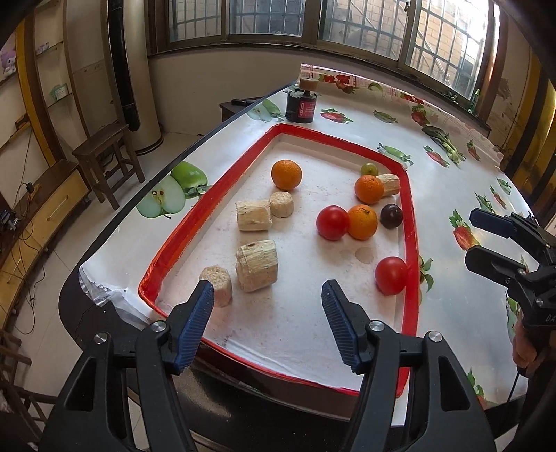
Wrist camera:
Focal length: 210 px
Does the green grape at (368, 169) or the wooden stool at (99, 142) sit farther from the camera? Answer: The wooden stool.
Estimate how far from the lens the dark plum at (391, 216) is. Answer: Depth: 210 mm.
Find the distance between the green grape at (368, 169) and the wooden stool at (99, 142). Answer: I get 1444 mm.
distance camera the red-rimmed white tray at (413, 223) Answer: 191 mm, roughly.
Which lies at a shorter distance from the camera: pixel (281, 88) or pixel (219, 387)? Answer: Pixel (219, 387) is the nearer one.
